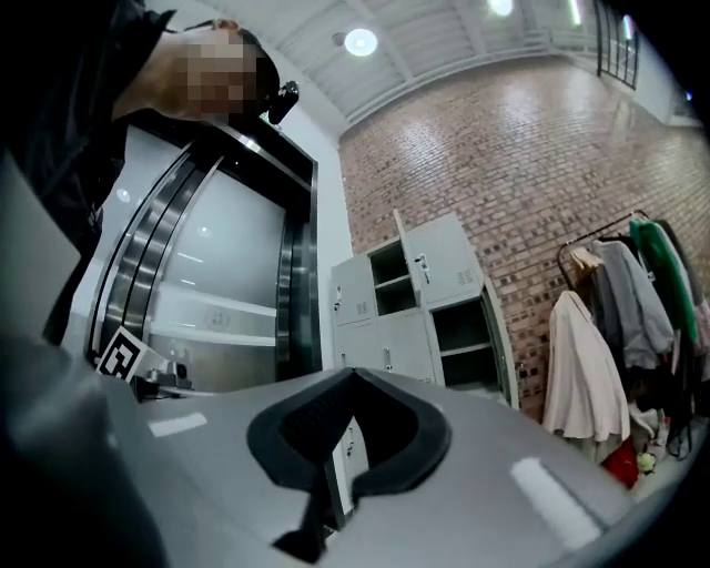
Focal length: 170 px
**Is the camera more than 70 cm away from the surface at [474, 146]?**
Yep

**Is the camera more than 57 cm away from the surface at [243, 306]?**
Yep

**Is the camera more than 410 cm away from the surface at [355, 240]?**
Nope

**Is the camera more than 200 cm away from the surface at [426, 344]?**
Nope

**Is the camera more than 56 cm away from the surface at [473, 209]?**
Yep

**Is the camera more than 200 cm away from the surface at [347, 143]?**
Yep

